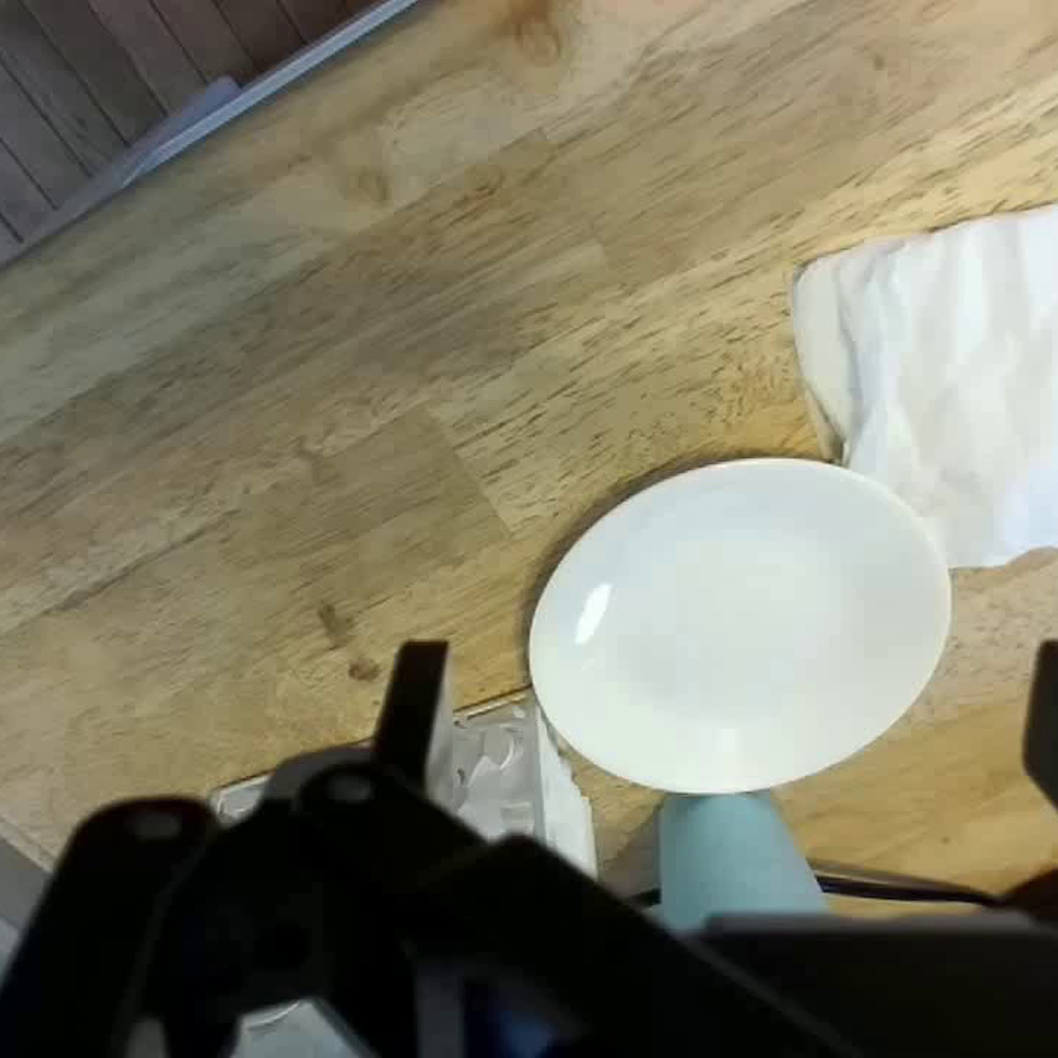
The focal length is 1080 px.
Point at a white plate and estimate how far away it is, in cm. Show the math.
Location: (747, 600)
Opposite edges: (539, 698), (940, 555)
Size in the image = sqrt((940 - 539)**2 + (698 - 555)**2) = 426 px
True size ~ 17.0 cm
Distance from the camera = focal length * true size / size in the image = 1080 * 17.0 / 426 = 43.1 cm
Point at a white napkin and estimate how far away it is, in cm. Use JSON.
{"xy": [1027, 340], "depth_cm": 37.7}
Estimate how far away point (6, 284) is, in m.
0.35
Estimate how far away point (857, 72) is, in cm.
33.3
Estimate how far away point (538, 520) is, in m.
0.42
